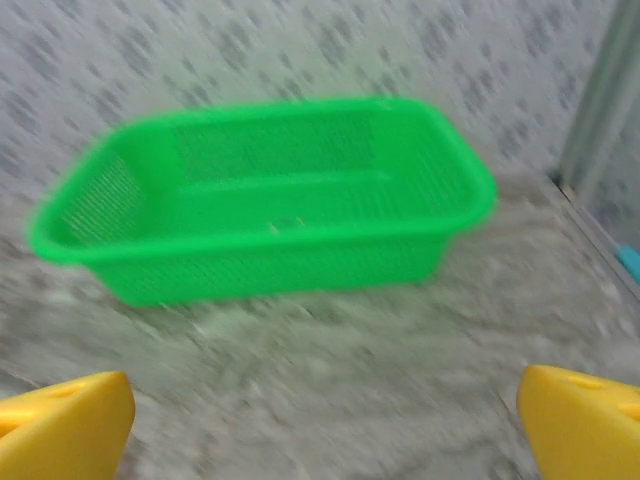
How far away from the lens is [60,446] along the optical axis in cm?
7.0

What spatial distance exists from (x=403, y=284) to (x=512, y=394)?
128 mm

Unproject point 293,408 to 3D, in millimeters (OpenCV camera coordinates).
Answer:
(-20, 120, 278)

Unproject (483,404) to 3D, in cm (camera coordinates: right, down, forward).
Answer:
(11.4, 11.5, 27.2)

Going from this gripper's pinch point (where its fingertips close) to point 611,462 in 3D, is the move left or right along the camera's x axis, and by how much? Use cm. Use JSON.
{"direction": "right", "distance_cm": 4.8}

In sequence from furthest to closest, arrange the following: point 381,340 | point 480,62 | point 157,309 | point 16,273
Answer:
point 480,62, point 16,273, point 157,309, point 381,340

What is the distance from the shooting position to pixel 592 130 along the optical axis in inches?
18.83

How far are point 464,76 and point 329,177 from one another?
0.663 feet

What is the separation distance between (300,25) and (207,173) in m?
0.206

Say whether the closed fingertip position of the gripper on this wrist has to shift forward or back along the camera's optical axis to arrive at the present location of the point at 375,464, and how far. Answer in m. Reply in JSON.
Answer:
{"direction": "forward", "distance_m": 0.153}

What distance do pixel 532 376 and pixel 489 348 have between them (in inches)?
9.46

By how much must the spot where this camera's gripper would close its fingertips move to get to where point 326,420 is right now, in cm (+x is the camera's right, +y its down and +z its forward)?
(0.3, 8.9, 17.6)

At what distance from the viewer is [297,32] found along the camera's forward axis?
439 millimetres

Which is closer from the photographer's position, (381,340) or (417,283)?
(381,340)

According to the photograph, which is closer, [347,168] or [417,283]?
[417,283]

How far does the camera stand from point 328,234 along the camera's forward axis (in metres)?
0.275

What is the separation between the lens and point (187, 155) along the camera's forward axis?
0.480 meters

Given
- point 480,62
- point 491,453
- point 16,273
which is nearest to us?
point 491,453

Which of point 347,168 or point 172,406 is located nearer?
point 172,406

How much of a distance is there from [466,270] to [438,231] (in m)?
0.117

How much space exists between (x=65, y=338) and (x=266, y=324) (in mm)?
176

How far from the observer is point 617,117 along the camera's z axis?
0.451m

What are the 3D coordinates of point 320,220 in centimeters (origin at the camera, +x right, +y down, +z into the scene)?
(-0.1, -2.3, 44.1)

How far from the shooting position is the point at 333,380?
0.293 metres

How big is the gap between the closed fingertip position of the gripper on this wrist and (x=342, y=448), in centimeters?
19.1

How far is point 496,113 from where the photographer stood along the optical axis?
0.492m

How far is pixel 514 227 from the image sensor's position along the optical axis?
1.391 feet
